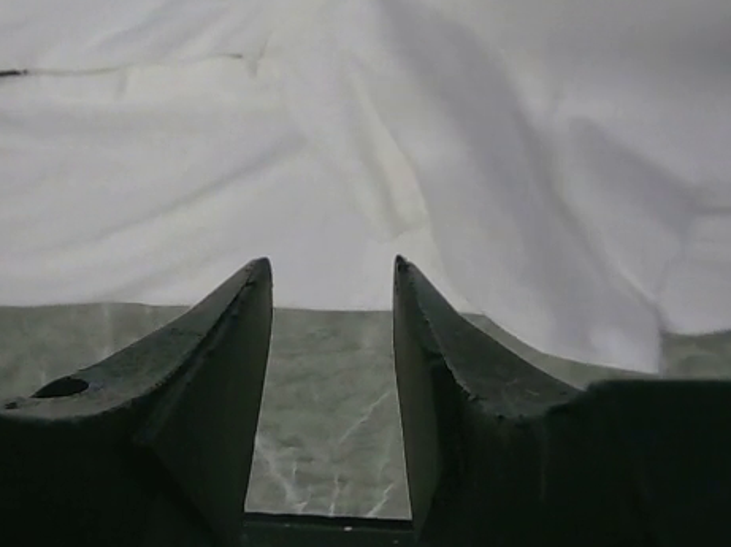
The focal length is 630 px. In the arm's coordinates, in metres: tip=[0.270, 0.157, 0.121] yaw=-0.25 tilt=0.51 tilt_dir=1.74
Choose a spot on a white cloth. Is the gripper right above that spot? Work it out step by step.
White cloth: at (531, 57)
Where the gripper would land: (403, 135)
Gap right in the picture ≈ 0.046 m
Gap up in the picture ≈ 0.032 m
Picture right, in the arm's axes = (cos(yaw), sin(yaw)) = (cos(-0.25), sin(-0.25)) = (0.969, -0.247)
Picture up, in the arm's axes = (-sin(yaw), cos(yaw)) = (0.247, 0.969)
Move = gap right × picture right + gap up × picture up = 0.046 × (0.969, -0.247) + 0.032 × (0.247, 0.969) = (0.052, 0.020) m
Goal = tip + move = (0.270, 0.157) + (0.052, 0.020) = (0.322, 0.177) m
Distance to move = √(0.052² + 0.020²) = 0.056 m
Lined up (within 0.02 m)? 0.056 ≥ 0.02, so no
